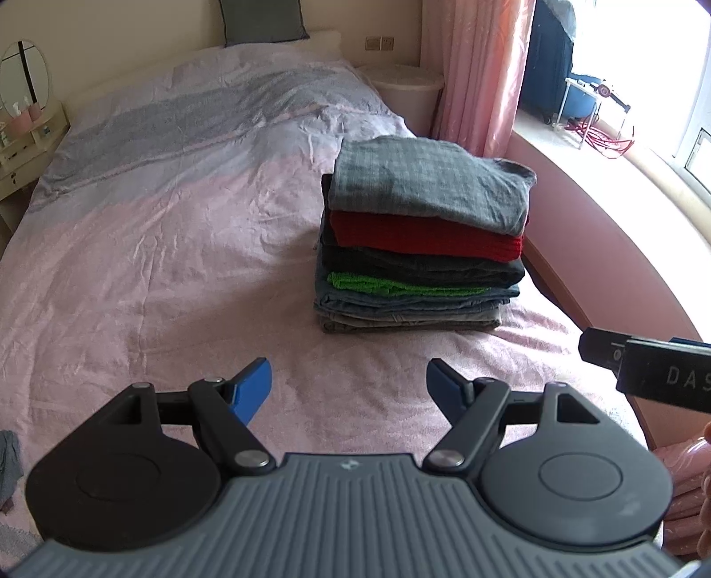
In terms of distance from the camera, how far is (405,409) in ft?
1.523

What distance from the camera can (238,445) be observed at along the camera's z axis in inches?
2.53

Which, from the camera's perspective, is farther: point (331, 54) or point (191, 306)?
point (331, 54)

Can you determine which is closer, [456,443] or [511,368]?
[456,443]

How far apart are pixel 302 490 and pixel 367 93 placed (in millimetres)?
1356

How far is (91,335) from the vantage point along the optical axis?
53.4cm

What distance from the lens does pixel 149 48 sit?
1.109 meters

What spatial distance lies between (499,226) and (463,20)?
1.322 meters

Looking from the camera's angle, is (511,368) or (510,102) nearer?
(511,368)

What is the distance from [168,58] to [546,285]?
6.790 ft

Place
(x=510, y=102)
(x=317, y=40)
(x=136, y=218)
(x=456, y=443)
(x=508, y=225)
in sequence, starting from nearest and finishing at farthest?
1. (x=456, y=443)
2. (x=508, y=225)
3. (x=136, y=218)
4. (x=510, y=102)
5. (x=317, y=40)

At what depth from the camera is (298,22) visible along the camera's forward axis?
1248mm

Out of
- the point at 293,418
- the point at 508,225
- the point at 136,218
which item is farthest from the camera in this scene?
the point at 136,218

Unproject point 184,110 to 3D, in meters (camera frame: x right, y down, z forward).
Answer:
(-0.631, -0.681, 1.035)

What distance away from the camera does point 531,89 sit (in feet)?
4.303

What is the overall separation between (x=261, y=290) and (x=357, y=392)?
0.269m

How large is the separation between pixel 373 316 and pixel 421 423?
183 mm

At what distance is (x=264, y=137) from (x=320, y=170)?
29.6 centimetres

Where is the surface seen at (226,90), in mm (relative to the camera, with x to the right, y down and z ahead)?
(-473, -763, 1069)

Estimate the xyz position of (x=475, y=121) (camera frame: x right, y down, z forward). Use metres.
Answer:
(0.579, -0.749, 1.296)

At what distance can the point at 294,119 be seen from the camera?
1.004 m

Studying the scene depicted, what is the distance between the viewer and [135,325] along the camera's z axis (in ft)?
1.832

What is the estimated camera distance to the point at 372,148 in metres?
0.447
